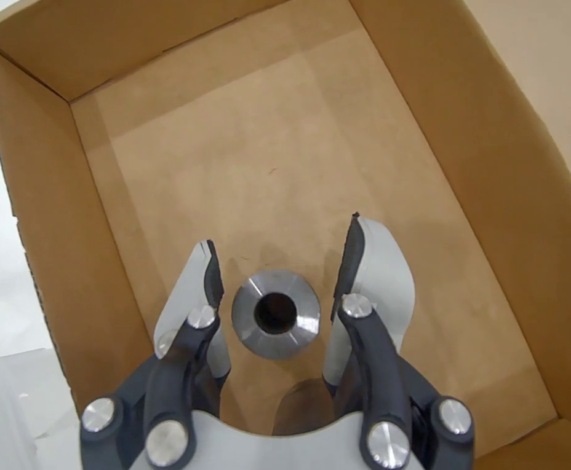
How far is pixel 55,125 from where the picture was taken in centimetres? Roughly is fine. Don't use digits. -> Seventeen centimetres
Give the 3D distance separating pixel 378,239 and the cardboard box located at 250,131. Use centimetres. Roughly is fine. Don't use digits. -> Twelve centimetres
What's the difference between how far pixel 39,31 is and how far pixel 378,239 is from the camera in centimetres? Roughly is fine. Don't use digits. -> Four centimetres
